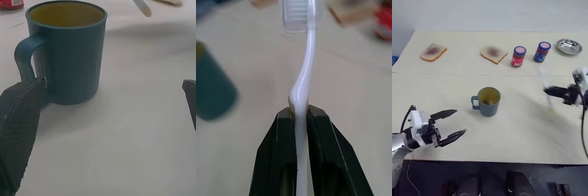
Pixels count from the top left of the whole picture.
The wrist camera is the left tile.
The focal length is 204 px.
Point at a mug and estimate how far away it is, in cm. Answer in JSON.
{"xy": [65, 52], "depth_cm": 18.7}
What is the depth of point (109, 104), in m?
0.233
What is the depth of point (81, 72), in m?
0.206
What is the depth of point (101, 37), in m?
0.202
